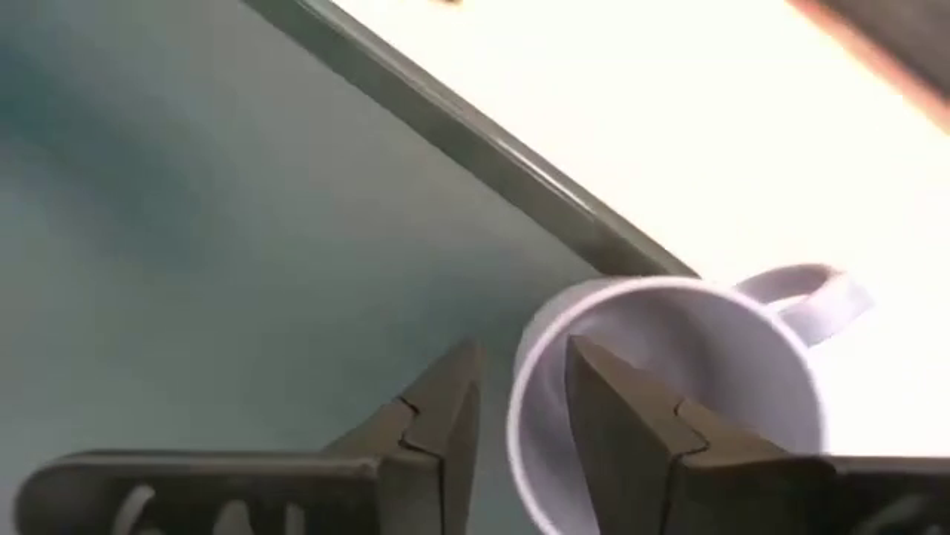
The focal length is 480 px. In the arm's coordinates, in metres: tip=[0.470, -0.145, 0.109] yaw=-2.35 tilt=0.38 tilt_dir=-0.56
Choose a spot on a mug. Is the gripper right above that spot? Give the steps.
Mug: at (661, 317)
Spot straight below the gripper: (521, 314)
Offset right in the picture ~ 0.054 m
Offset up in the picture ~ 0.001 m
Picture right, in the arm's axes = (cos(yaw), sin(yaw)) = (cos(-2.35), sin(-2.35)) = (-0.703, -0.711)
Picture up, in the arm's axes = (-sin(yaw), cos(yaw)) = (0.711, -0.703)
Move = offset right * picture right + offset up * picture up = 0.054 * (-0.703, -0.711) + 0.001 * (0.711, -0.703) = (-0.037, -0.039) m
New position = tip + move = (0.470, -0.145) + (-0.037, -0.039) = (0.433, -0.184) m
Length of the move = sqrt((-0.037)**2 + (-0.039)**2) = 0.054 m
Lined up (within 0.02 m)? 0.054 >= 0.02, so no
